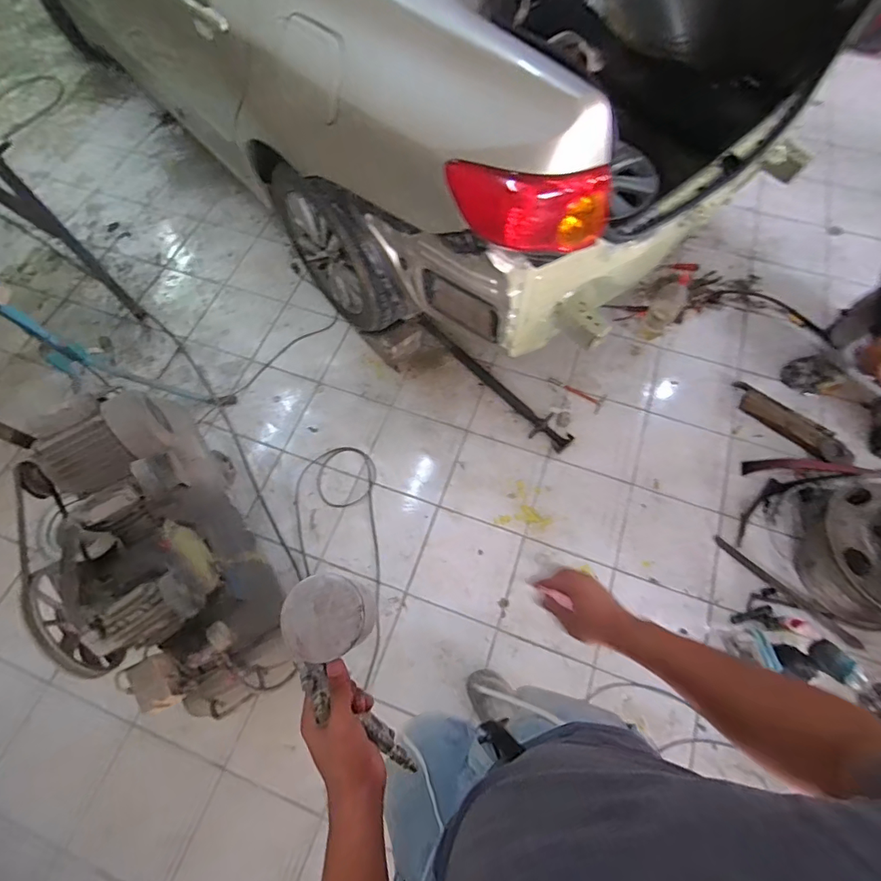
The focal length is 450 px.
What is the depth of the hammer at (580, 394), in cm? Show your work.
Edge pixels: (550, 378), (601, 408)
True size parallel to the image plane ≈ 22.8 cm
Size in the image = √((601 - 550)² + (408 - 378)²) = 59 px
Depth = focal length · true size / size in the image = 450 · 22.8 / 59 = 173.9 cm
